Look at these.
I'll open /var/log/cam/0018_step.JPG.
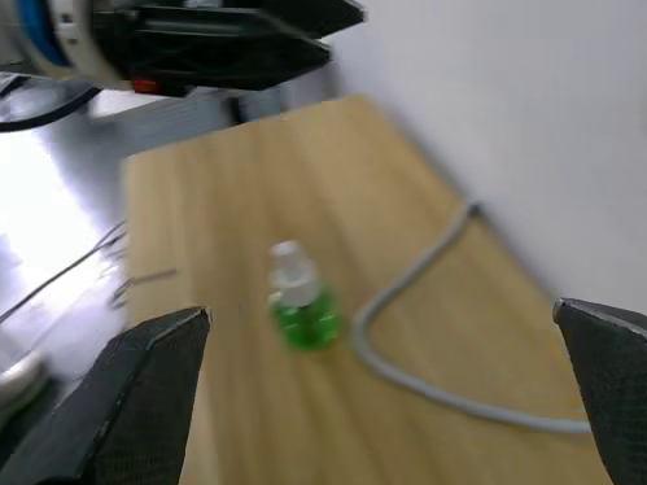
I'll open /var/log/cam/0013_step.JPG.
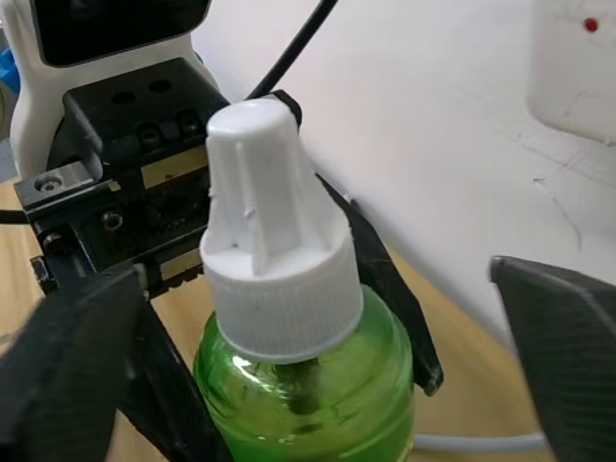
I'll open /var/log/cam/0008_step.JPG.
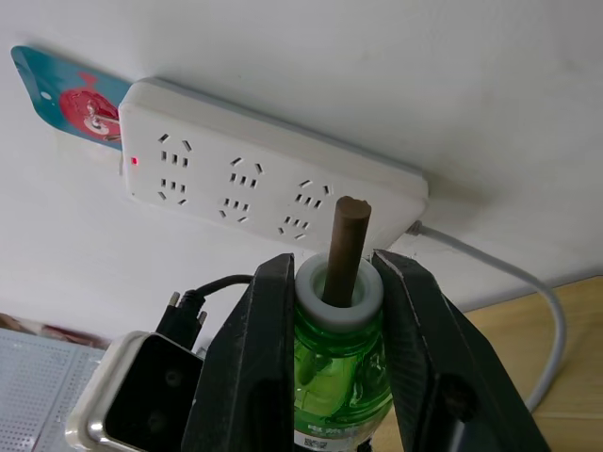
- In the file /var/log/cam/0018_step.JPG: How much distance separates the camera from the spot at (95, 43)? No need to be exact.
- Around 22 cm.
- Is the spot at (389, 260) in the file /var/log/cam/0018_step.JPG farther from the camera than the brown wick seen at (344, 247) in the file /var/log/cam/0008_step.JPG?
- Yes.
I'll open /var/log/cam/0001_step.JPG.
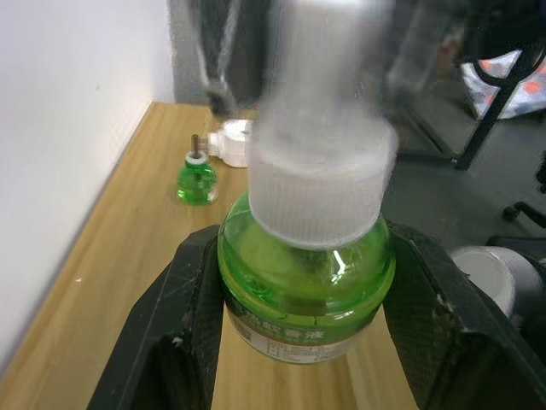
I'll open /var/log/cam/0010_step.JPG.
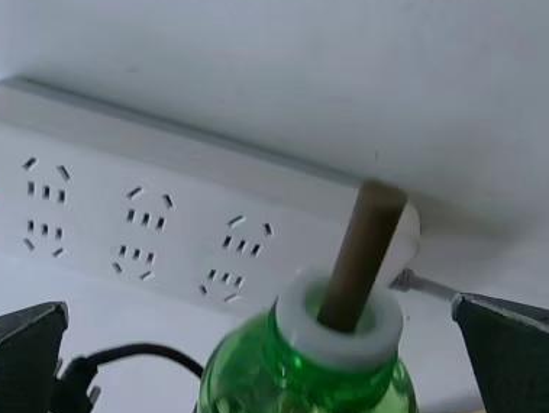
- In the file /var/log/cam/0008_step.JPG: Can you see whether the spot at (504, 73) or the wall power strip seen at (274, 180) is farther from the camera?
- The wall power strip seen at (274, 180).
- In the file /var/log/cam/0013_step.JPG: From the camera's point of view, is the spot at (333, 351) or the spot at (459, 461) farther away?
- The spot at (459, 461).
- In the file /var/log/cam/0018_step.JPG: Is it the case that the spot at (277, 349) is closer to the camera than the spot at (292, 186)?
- Yes.
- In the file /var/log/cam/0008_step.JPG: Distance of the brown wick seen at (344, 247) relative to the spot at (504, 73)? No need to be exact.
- Around 15 cm.
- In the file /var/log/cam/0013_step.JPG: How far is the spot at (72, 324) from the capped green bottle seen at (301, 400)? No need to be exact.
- Around 4 cm.
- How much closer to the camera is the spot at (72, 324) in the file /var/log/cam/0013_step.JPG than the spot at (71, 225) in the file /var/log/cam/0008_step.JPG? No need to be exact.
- 31 cm.
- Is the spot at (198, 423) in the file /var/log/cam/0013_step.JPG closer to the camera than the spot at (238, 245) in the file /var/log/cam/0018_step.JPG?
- Yes.
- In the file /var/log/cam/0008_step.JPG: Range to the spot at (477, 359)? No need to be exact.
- Around 6 cm.
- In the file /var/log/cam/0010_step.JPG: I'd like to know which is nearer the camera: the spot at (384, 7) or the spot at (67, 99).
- The spot at (384, 7).
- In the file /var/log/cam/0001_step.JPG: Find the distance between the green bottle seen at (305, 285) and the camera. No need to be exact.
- Around 7 cm.
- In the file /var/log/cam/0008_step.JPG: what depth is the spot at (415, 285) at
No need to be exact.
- Around 8 cm.
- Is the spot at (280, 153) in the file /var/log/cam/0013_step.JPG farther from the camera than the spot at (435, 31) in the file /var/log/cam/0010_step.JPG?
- No.
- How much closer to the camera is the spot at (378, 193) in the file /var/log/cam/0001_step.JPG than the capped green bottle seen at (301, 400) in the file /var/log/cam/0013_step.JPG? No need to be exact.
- 4 cm.
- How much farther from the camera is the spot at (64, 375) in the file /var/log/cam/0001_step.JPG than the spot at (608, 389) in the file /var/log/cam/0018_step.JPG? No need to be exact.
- 15 cm.
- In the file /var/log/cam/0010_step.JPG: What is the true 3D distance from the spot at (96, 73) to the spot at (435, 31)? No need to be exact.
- Around 12 cm.
